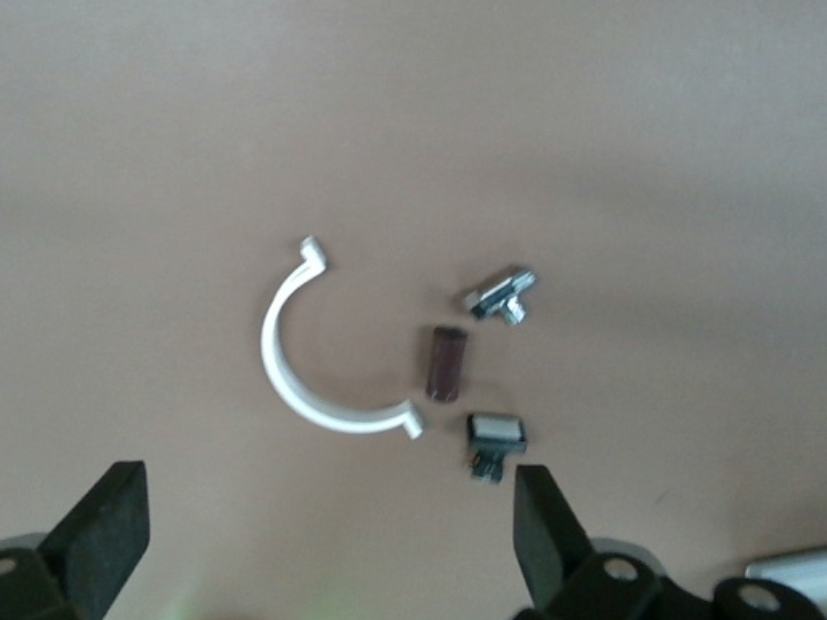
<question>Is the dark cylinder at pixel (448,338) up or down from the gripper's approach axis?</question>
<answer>Down.</answer>
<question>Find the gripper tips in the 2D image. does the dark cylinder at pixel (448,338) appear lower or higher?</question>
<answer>Higher.</answer>
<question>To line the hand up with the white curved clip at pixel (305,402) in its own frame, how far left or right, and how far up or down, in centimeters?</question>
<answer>4.7 centimeters to the left and 9.4 centimeters down.</answer>
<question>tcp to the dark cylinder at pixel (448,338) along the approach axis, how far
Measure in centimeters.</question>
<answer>35.9 centimeters.</answer>
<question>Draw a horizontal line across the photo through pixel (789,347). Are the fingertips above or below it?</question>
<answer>Below.</answer>
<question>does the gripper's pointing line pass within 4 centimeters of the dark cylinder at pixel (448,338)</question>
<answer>No.</answer>
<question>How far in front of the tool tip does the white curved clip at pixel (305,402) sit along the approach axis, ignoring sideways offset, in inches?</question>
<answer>15.0 inches.</answer>
